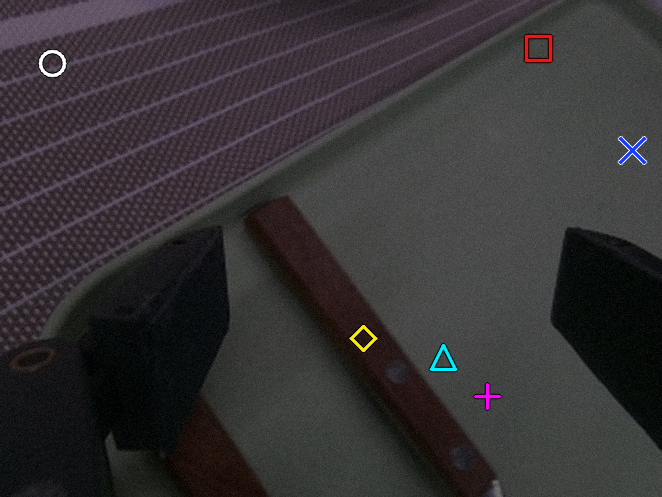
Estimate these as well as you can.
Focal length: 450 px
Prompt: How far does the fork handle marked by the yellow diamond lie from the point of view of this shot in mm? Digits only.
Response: 126

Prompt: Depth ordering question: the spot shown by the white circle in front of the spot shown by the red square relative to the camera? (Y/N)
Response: Y.

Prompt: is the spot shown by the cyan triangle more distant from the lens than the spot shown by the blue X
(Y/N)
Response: N.

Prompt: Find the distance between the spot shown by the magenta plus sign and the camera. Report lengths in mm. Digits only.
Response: 141

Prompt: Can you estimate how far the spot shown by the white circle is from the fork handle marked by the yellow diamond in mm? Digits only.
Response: 132

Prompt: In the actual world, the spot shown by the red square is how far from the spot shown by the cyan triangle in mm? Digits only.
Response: 186

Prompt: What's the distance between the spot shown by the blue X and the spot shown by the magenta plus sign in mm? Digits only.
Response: 168

